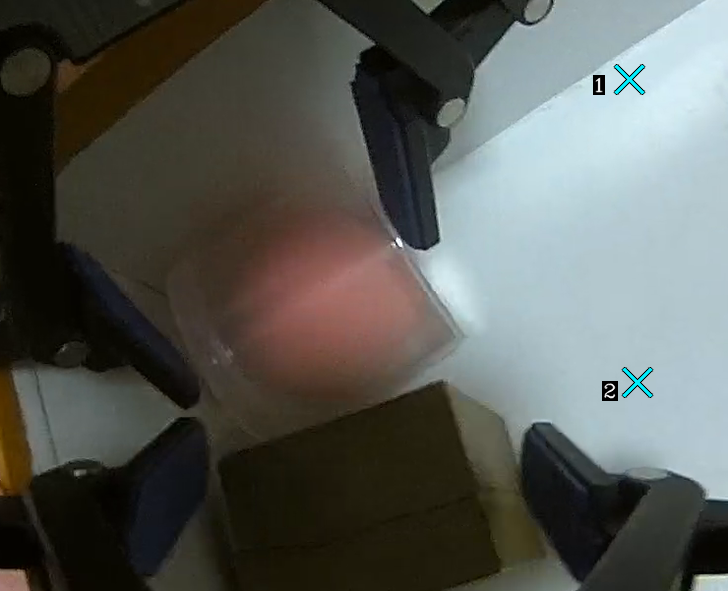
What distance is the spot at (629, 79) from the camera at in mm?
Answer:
194
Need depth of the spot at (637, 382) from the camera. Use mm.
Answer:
174
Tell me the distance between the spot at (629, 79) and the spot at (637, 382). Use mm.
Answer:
86
